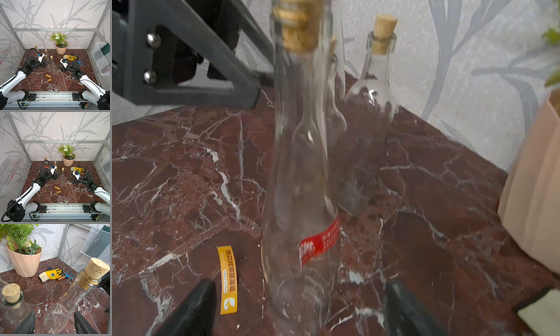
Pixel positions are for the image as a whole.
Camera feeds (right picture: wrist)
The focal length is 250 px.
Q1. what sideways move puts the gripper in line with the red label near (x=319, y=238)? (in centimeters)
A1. 1.4 cm right

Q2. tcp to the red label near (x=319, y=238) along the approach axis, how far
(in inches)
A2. 2.9 in

